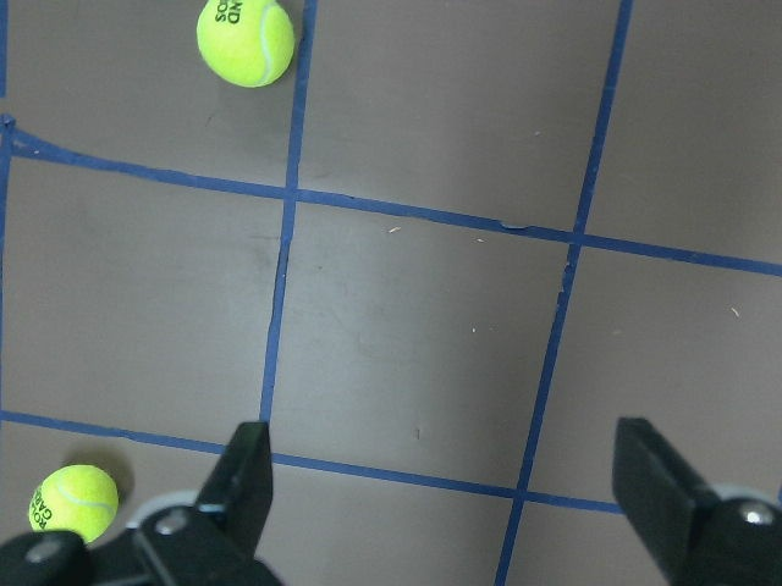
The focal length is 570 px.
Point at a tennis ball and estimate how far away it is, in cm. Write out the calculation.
Position in the image: (246, 37)
Edges: (198, 43), (293, 43)
Span in pixels = 293 − 198 = 95 px
True span ≈ 6.6 cm
Distance from the camera = focal length × true span ÷ span in pixels = 570 × 6.6 ÷ 95 = 39.6 cm
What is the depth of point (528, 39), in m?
0.443
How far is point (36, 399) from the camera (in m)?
0.507
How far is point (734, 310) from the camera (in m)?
0.487
